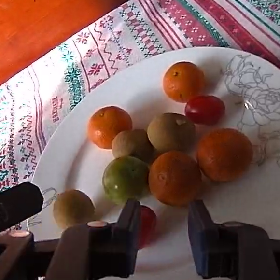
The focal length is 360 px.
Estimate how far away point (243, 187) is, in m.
0.198
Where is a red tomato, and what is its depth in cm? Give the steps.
Location: (204, 108)
Edge pixels: (184, 110), (225, 110)
Size in the image = 225 - 184 = 41 px
Real size ~ 2.6 cm
Depth = focal length * real size / size in the image = 360 * 2.6 / 41 = 22.8 cm
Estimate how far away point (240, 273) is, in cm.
7.2
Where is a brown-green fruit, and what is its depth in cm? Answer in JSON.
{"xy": [73, 207], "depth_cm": 20.4}
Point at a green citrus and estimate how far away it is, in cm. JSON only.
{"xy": [124, 178], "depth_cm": 20.9}
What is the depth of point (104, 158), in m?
0.265
